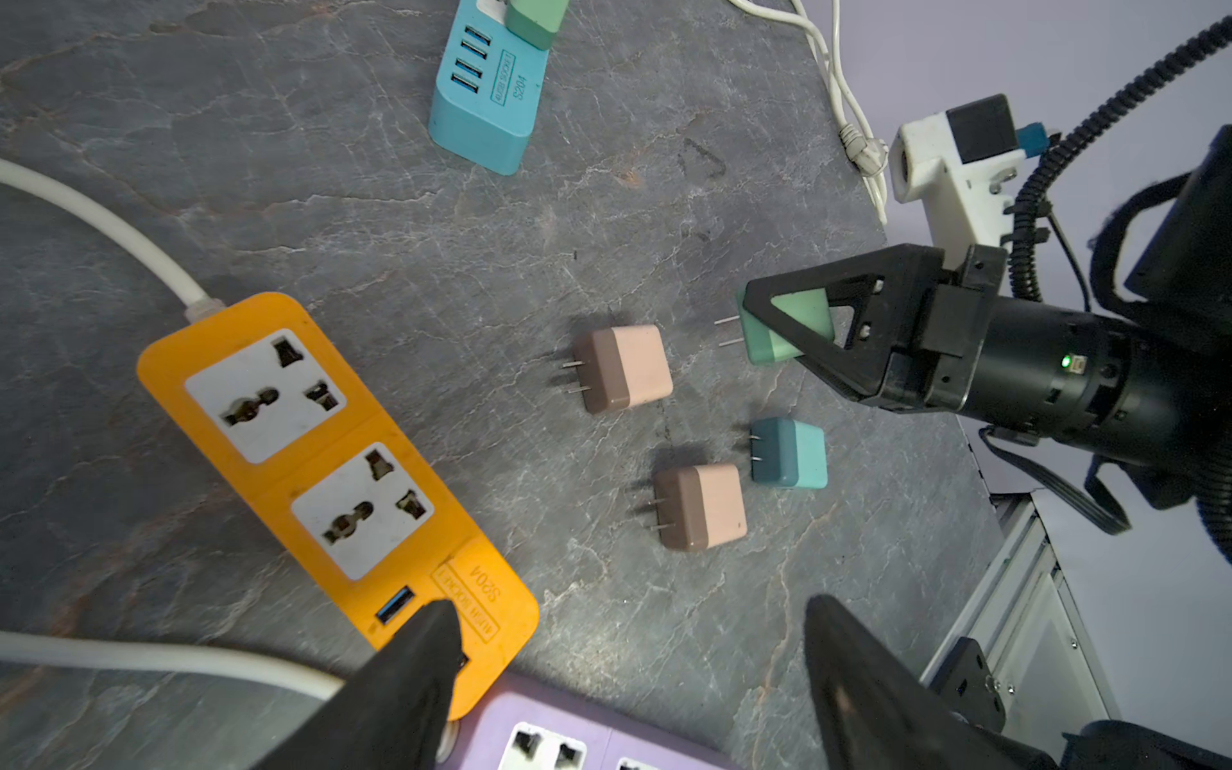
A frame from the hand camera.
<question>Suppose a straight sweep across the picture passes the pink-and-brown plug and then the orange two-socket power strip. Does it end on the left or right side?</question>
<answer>left</answer>
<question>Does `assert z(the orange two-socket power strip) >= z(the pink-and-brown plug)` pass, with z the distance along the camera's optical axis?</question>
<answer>no</answer>
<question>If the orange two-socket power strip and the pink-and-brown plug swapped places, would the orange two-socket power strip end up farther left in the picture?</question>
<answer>no</answer>
